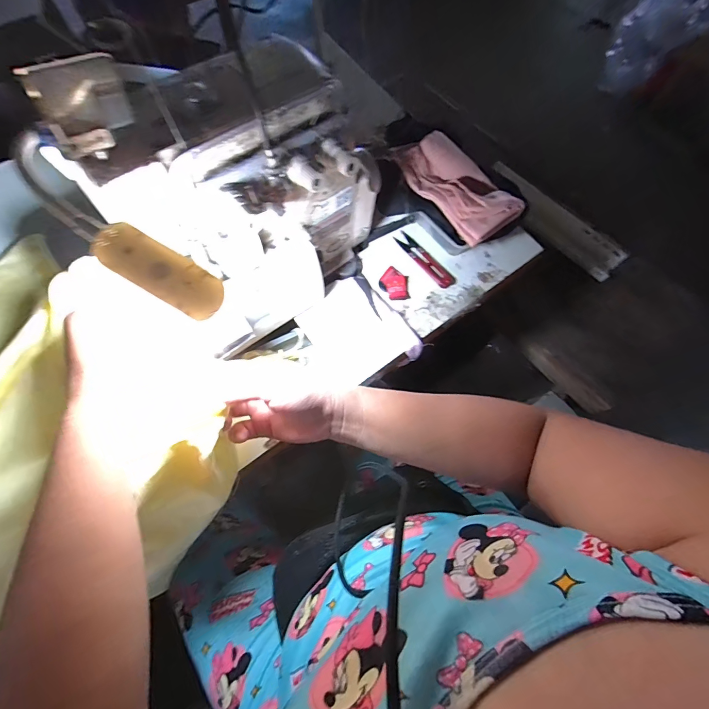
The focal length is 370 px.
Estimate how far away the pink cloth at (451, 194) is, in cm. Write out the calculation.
Edges: (400, 146), (492, 238)
Actual size ≈ 17.1 cm
Size in the image = √((492 - 400)² + (238 - 146)²) = 130 px
Distance = focal length · actual size / size in the image = 370 · 17.1 / 130 = 48.7 cm
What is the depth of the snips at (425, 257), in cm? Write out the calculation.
Edges: (402, 233), (453, 284)
Actual size ≈ 9.9 cm
Size in the image = √((453 - 402)² + (284 - 233)²) = 72 px
Distance = focal length · actual size / size in the image = 370 · 9.9 / 72 = 50.9 cm
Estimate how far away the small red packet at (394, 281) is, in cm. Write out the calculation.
Edges: (393, 266), (393, 300)
Actual size ≈ 4.5 cm
Size in the image = 300 - 266 = 34 px
Distance = focal length · actual size / size in the image = 370 · 4.5 / 34 = 49.0 cm
